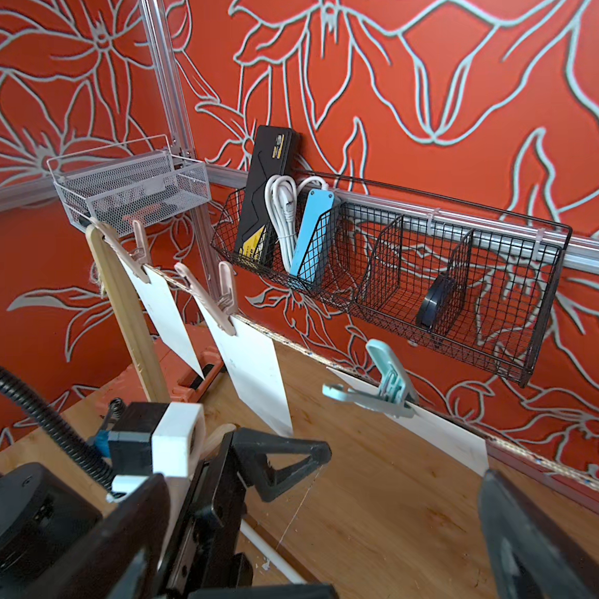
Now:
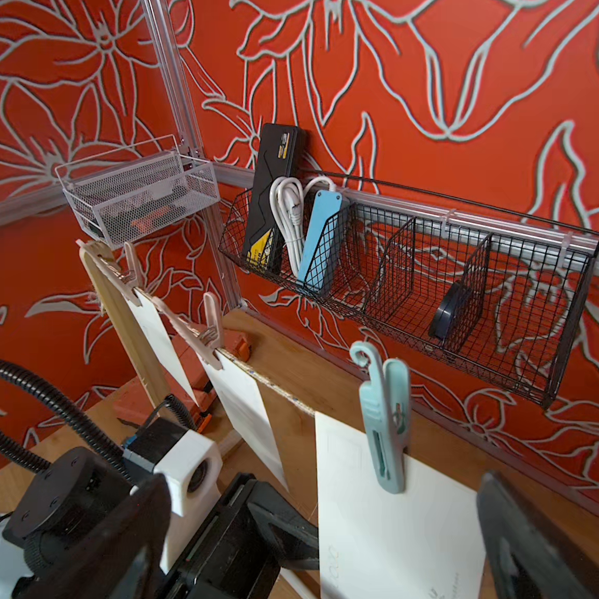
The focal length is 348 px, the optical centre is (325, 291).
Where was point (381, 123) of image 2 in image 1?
[372, 128]
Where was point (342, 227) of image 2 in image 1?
[333, 225]
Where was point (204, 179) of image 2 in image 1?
[195, 178]
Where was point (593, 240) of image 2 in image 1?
[562, 235]
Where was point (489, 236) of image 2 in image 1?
[471, 232]
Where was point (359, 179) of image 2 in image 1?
[349, 180]
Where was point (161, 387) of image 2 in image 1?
[155, 375]
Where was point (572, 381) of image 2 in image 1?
[545, 369]
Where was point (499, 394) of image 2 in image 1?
[479, 386]
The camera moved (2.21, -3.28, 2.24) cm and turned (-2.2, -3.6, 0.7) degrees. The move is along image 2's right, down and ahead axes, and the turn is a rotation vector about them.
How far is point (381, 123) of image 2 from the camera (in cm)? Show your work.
In image 1: (372, 128)
Lens distortion: small, but non-square pixels can throw off triangulation
Estimated depth ≈ 51.6 cm
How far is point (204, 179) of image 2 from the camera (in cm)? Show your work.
In image 1: (195, 178)
Lens distortion: small, but non-square pixels can throw off triangulation
Estimated depth ≈ 74.2 cm
